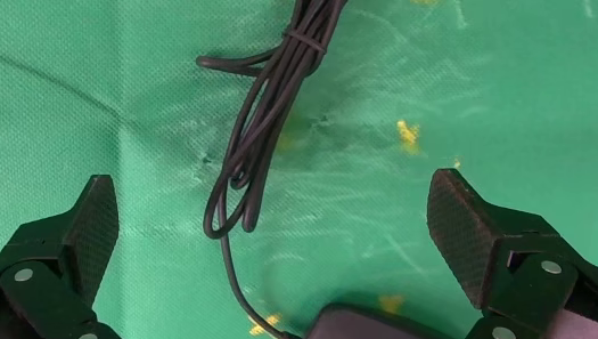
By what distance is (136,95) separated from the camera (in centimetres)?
18.1

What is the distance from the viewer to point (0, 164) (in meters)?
0.176

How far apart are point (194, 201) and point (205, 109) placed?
0.039m

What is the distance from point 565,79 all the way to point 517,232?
13.2cm

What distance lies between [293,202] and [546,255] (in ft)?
0.371

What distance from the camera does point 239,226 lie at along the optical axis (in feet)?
0.681

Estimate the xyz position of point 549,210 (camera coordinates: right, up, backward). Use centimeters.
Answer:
(11.4, -1.9, -24.3)

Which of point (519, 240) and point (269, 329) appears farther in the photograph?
point (269, 329)

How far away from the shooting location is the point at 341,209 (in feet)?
0.711

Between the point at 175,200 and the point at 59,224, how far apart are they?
85 millimetres

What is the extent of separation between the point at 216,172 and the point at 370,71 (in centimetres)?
7.3

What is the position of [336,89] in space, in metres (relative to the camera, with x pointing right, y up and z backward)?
(0.014, 0.032, -0.199)

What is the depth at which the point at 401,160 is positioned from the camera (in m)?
0.216

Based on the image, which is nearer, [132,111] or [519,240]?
[519,240]

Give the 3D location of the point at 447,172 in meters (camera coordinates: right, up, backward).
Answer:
(0.042, -0.001, -0.149)

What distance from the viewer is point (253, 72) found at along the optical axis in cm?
18.5

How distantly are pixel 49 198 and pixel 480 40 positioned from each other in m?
0.183

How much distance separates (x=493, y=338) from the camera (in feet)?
0.279

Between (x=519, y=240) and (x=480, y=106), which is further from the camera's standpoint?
(x=480, y=106)

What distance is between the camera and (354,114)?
205 millimetres

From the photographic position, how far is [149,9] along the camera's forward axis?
17.3 centimetres
